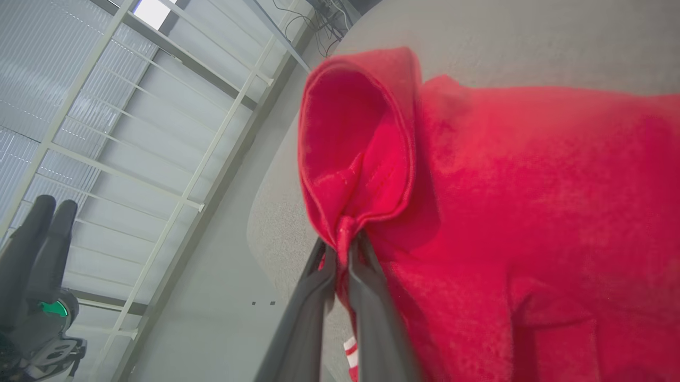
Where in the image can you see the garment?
(478, 211)

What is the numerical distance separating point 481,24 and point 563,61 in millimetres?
97

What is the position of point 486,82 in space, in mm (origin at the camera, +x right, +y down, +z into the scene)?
(98, -87, 172)

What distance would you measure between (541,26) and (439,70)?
0.253 ft

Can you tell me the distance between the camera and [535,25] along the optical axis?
0.520 feet

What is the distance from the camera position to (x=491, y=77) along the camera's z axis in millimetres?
170

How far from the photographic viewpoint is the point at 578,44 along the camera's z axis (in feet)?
0.430

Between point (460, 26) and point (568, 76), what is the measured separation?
5.19 inches

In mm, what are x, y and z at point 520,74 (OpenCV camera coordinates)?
(108, -83, 153)

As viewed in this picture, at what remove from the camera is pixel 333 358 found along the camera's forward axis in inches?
7.90

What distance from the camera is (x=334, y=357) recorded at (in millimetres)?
200

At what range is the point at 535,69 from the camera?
14.6cm

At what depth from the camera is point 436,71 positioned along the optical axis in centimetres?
22.3
